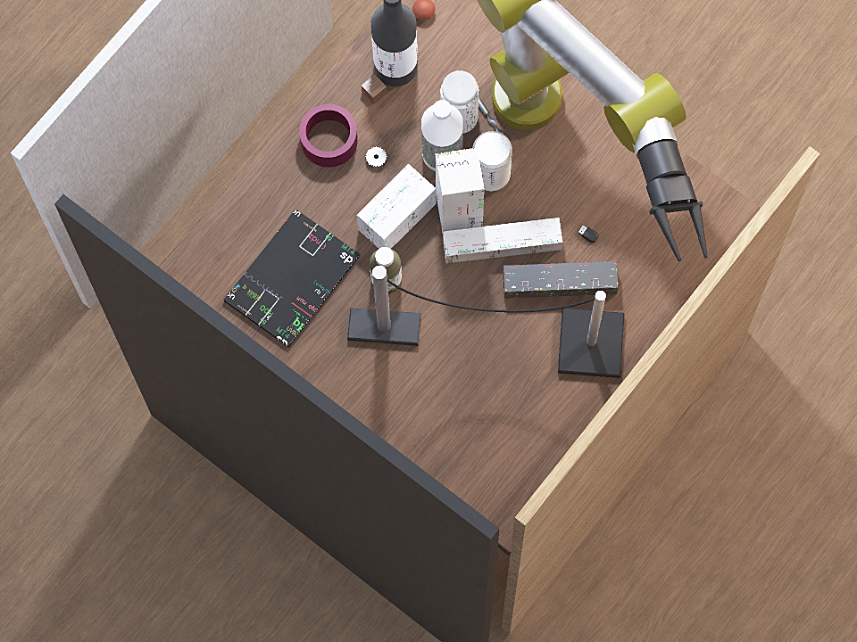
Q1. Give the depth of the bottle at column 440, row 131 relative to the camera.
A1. Approximately 4.1 metres

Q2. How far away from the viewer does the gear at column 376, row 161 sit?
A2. Approximately 4.2 metres

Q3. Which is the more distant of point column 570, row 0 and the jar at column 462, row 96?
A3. Point column 570, row 0

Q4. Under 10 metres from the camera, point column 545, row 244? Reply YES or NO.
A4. YES

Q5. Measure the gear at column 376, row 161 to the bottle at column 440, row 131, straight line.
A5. Approximately 0.2 metres

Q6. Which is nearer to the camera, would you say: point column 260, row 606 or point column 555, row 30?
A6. Point column 555, row 30

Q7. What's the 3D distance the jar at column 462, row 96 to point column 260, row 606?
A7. Approximately 1.1 metres

